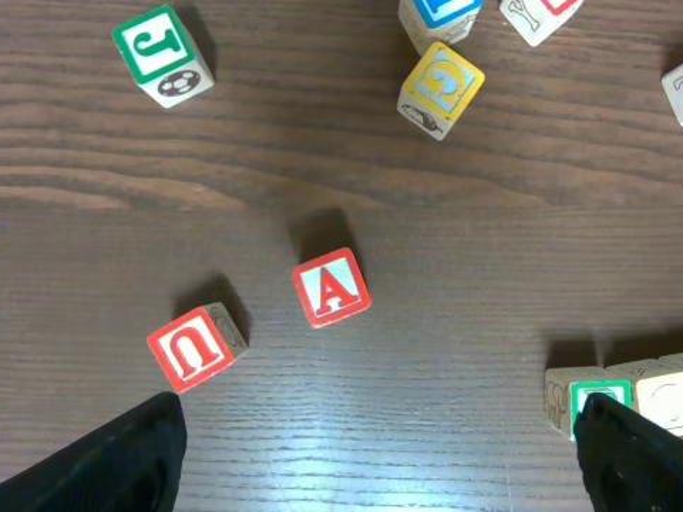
### Report the horizontal and vertical correction that brings the gripper in line with the block at column 154, row 41. Roughly is fine.
10 cm left and 7 cm up

### How much approach distance remains between the fingertips and the block at column 154, row 41? Roughly is fine.
17 cm

